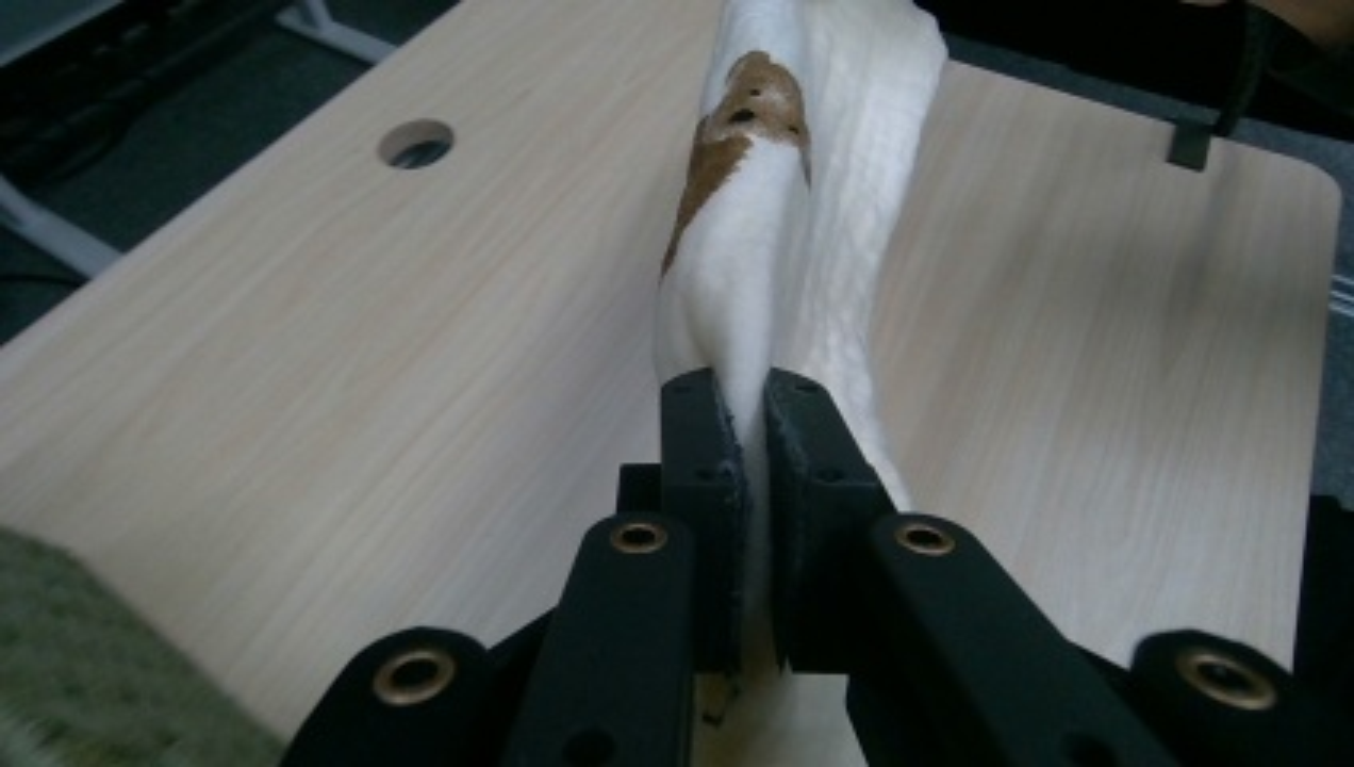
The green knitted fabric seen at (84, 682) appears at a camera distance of 20.0 centimetres.
